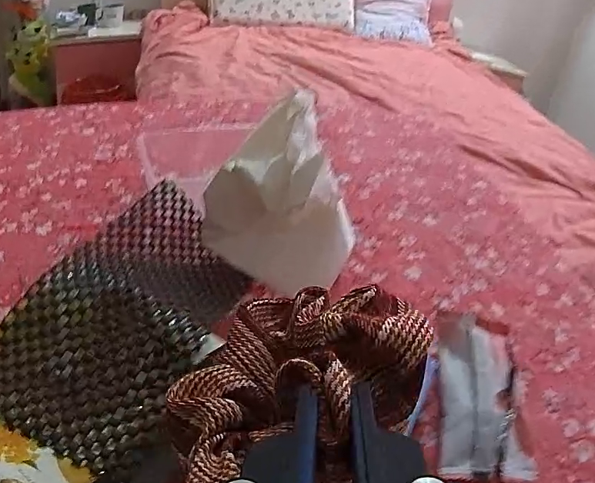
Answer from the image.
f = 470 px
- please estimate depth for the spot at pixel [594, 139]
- 102.1 inches
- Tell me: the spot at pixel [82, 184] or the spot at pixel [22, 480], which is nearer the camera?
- the spot at pixel [22, 480]
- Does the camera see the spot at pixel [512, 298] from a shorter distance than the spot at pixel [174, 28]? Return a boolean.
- true
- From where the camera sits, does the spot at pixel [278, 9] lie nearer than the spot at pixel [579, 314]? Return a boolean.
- false
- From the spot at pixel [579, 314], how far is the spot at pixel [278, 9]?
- 78.7 inches
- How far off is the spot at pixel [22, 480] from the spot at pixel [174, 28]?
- 74.5 inches
